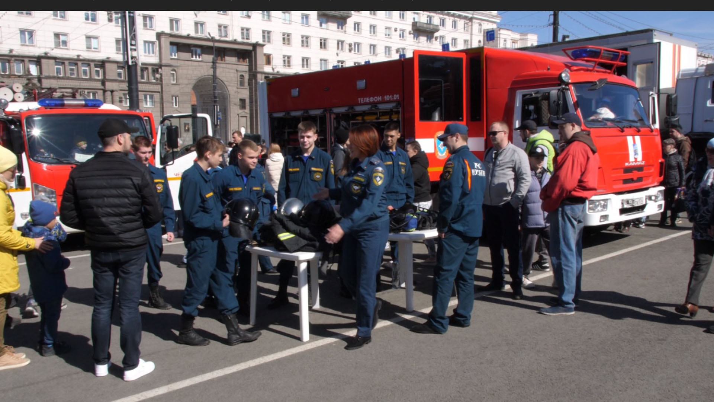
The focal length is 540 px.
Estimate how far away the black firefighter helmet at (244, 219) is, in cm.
466.4
